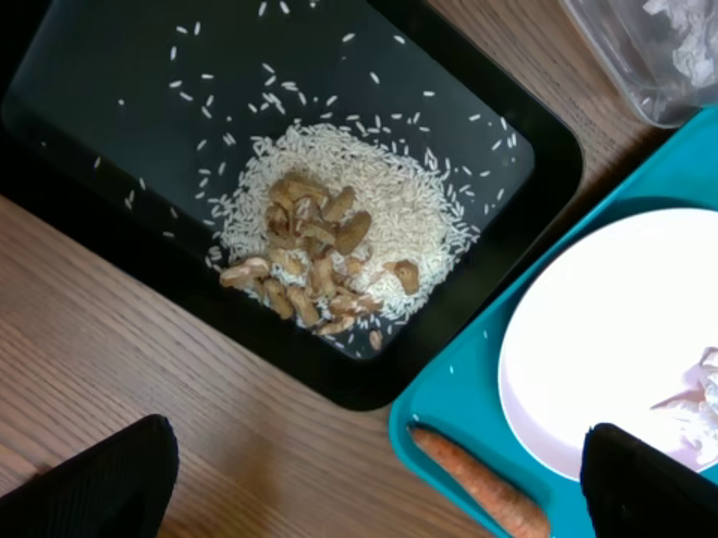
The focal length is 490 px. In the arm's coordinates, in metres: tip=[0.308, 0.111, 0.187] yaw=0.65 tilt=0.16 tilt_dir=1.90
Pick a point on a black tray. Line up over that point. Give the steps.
Black tray: at (32, 67)
Where the gripper would land: (363, 235)
Gap right in the picture ≈ -0.170 m
Gap up in the picture ≈ 0.084 m
Picture right, in the arm's axes = (cos(yaw), sin(yaw)) = (cos(0.65), sin(0.65)) = (0.796, 0.605)
Picture up, in the arm's axes = (-sin(yaw), cos(yaw)) = (-0.605, 0.796)
Move = gap right · picture right + gap up · picture up = -0.170 · (0.796, 0.605) + 0.084 · (-0.605, 0.796) = (-0.186, -0.036) m
Goal = tip + move = (0.308, 0.111) + (-0.186, -0.036) = (0.122, 0.075) m
Length of the move = √((-0.186)² + (-0.036)²) = 0.189 m
Lined up before moving (within 0.02 m)? 0.189 ≥ 0.02, so no
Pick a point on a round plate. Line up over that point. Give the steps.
Round plate: at (681, 277)
Where the gripper would land: (363, 235)
Gap right in the picture ≈ 0.190 m
Gap up in the picture ≈ -0.028 m
Picture right, in the arm's axes = (cos(yaw), sin(yaw)) = (cos(0.65), sin(0.65)) = (0.796, 0.605)
Picture up, in the arm's axes = (-sin(yaw), cos(yaw)) = (-0.605, 0.796)
Move = gap right · picture right + gap up · picture up = 0.190 · (0.796, 0.605) + (-0.028) · (-0.605, 0.796) = (0.168, 0.093) m
Goal = tip + move = (0.308, 0.111) + (0.168, 0.093) = (0.476, 0.204) m
Length of the move = √(0.168² + 0.093²) = 0.192 m
Lined up before moving (within 0.02 m)? 0.192 ≥ 0.02, so no
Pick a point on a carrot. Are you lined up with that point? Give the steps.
Carrot: at (501, 499)
Where the gripper would land: (363, 235)
Gap right in the picture ≈ 0.090 m
Gap up in the picture ≈ -0.177 m
Picture right, in the arm's axes = (cos(yaw), sin(yaw)) = (cos(0.65), sin(0.65)) = (0.796, 0.605)
Picture up, in the arm's axes = (-sin(yaw), cos(yaw)) = (-0.605, 0.796)
Move = gap right · picture right + gap up · picture up = 0.090 · (0.796, 0.605) + (-0.177) · (-0.605, 0.796) = (0.179, -0.086) m
Goal = tip + move = (0.308, 0.111) + (0.179, -0.086) = (0.487, 0.025) m
Length of the move = √(0.179² + (-0.086)²) = 0.199 m
Lined up (within 0.02 m)? 0.199 ≥ 0.02, so no
